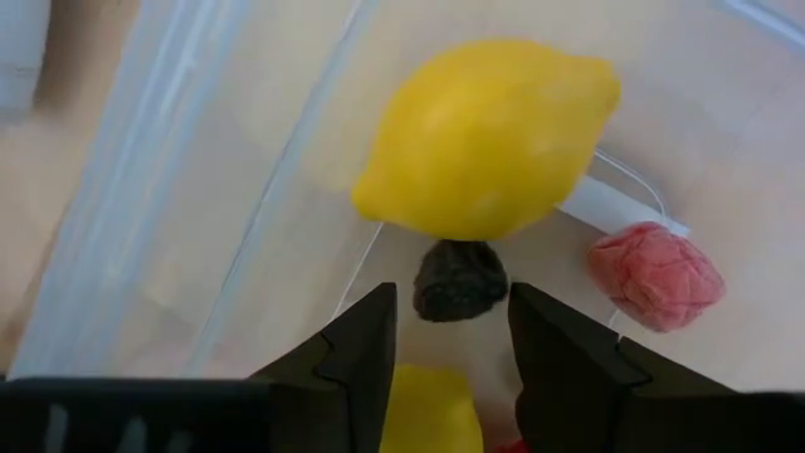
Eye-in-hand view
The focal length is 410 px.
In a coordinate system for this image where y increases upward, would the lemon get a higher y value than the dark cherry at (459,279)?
Yes.
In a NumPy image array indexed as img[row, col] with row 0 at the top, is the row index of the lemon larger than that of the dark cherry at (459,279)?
No.
